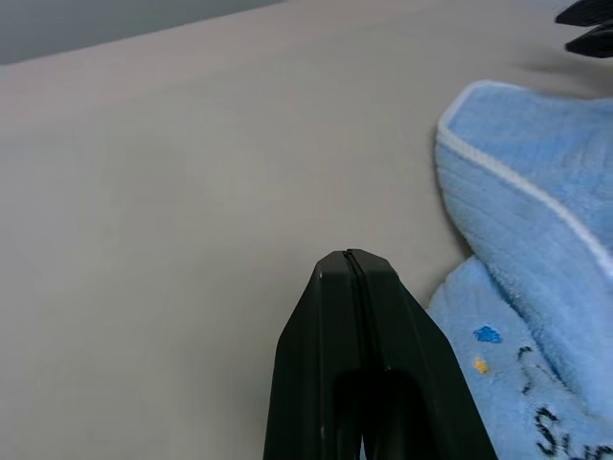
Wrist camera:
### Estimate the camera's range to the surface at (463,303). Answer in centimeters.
15.7 cm

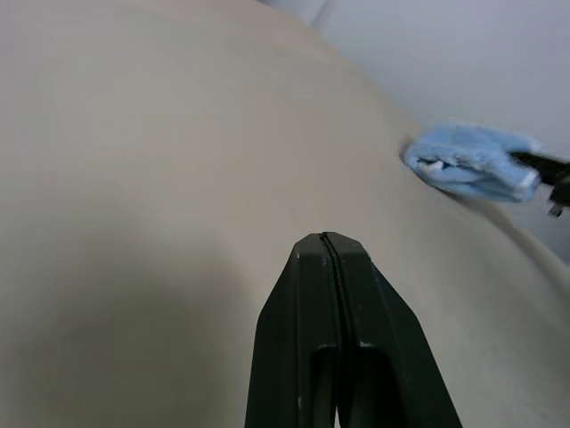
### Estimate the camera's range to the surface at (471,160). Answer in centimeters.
41.8 cm

